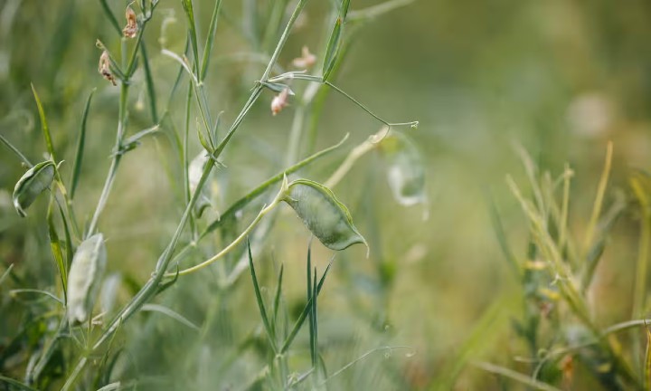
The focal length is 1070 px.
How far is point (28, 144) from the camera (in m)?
0.507
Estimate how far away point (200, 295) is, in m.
0.518
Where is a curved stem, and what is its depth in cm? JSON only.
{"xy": [236, 240], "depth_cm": 36.8}
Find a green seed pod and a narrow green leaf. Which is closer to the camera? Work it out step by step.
Green seed pod: pixel (85, 278), depth ≈ 34.0 cm
Narrow green leaf: pixel (266, 186), depth ≈ 39.4 cm
Comparison: 34.0 < 39.4
Closer to the camera: green seed pod
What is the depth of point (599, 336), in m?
0.452
